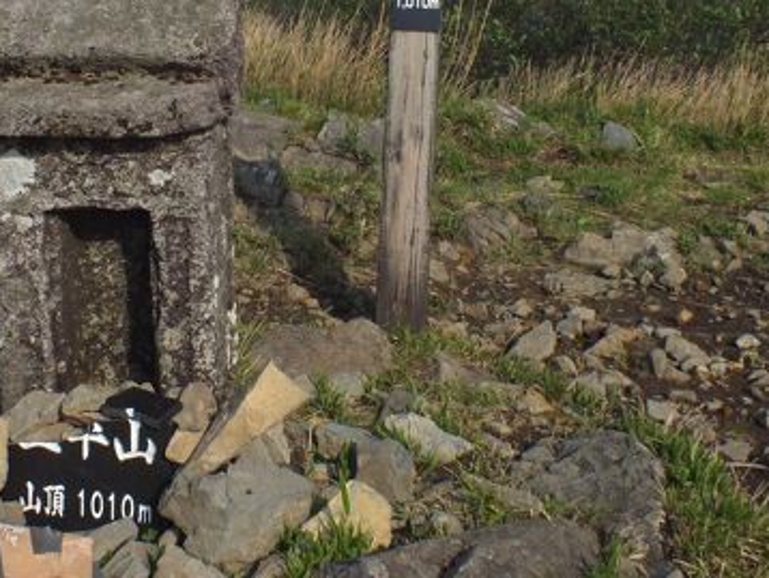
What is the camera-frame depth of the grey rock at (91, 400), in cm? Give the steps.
Edge pixels: (67, 392), (115, 392)
Real span across the line of sight ≈ 16.1 cm
Span in the image = 115 - 67 = 48 px
Focal length ≈ 1120 px
Depth = focal length × real span / span in the image = 1120 × 16.1 / 48 = 375.7 cm
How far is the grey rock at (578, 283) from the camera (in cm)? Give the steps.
Edge pixels: (542, 281), (612, 290)
Real span across the line of sight ≈ 35.9 cm
Span in the image = √((612 - 542)² + (290 - 281)²) = 71 px
Depth = focal length × real span / span in the image = 1120 × 35.9 / 71 = 566.3 cm
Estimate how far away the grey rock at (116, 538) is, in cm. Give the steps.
Edge pixels: (93, 557), (137, 525)
Real span across the line of sight ≈ 15.7 cm
Span in the image = √((137 - 93)² + (557 - 525)²) = 54 px
Depth = focal length × real span / span in the image = 1120 × 15.7 / 54 = 325.6 cm
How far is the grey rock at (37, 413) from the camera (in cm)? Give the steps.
Edge pixels: (6, 424), (63, 397)
Real span across the line of sight ≈ 20.4 cm
Span in the image = √((63 - 6)² + (424 - 397)²) = 63 px
Depth = focal length × real span / span in the image = 1120 × 20.4 / 63 = 362.7 cm
